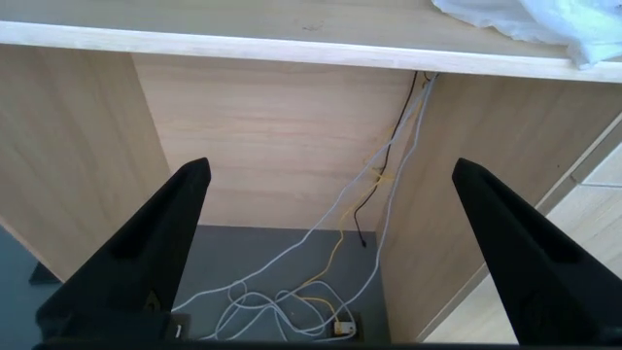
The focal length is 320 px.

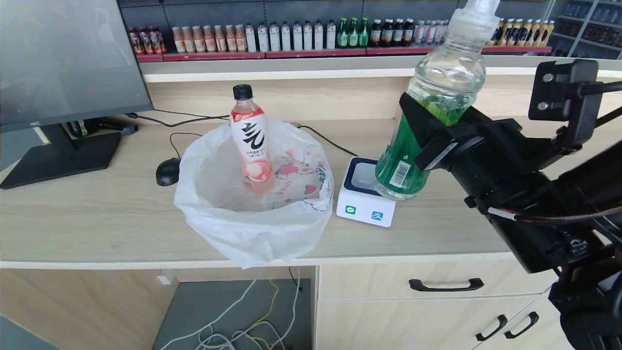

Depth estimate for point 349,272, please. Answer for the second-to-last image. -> 113 centimeters
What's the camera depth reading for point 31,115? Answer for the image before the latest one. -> 46 centimeters
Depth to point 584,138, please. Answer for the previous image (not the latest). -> 38 centimeters
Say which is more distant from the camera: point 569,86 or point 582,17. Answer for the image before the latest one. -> point 569,86
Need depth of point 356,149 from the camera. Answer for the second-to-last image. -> 95 centimeters
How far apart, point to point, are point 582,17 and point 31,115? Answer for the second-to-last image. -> 65 centimeters
